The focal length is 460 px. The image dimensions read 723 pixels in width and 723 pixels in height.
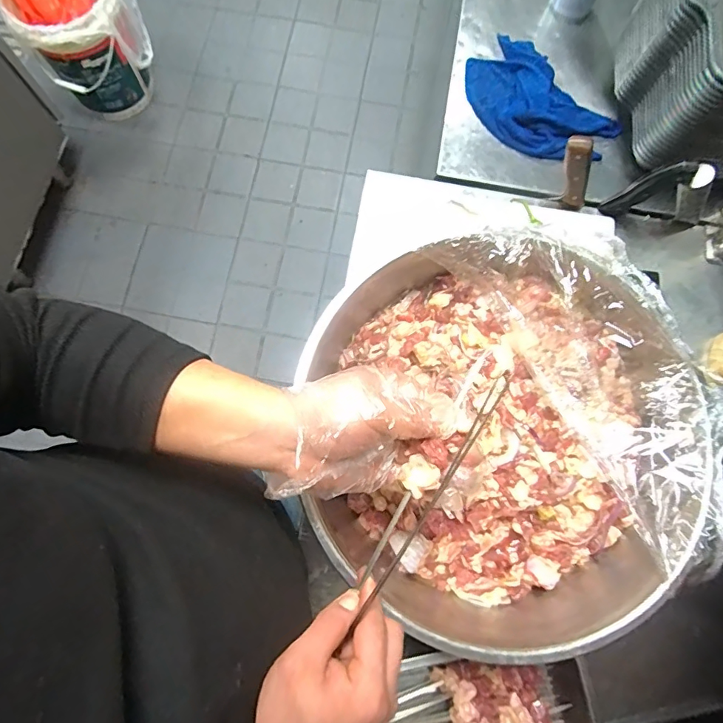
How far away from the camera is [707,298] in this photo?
641 millimetres

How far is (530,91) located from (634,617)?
2.254 ft

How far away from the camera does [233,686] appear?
278mm

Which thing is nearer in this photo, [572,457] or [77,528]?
[77,528]

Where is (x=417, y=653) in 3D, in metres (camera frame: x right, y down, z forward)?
(0.060, 0.313, 0.489)

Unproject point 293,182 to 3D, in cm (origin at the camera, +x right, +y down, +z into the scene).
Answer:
(-23.7, -62.9, 159.7)

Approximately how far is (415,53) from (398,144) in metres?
0.472

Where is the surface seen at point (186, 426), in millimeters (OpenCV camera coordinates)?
(-117, 44, 305)

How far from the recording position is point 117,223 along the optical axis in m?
1.542

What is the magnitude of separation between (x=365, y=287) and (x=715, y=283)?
1.745ft

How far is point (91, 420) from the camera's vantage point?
1.023 feet

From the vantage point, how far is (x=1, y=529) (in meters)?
0.191

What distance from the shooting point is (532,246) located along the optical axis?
46.3cm

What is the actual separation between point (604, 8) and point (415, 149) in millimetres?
797

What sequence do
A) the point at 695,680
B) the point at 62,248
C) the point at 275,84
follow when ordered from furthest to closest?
the point at 275,84 → the point at 62,248 → the point at 695,680

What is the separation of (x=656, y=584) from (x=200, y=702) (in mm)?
380

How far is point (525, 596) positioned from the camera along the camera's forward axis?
1.540ft

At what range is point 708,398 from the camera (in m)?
0.433

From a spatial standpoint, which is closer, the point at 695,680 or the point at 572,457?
the point at 572,457

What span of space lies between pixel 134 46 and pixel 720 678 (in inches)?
76.80

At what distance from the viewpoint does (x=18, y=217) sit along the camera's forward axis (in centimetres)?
136.1

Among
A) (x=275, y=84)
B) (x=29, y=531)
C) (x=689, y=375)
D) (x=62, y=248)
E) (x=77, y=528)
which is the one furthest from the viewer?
(x=275, y=84)

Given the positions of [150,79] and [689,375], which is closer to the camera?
[689,375]
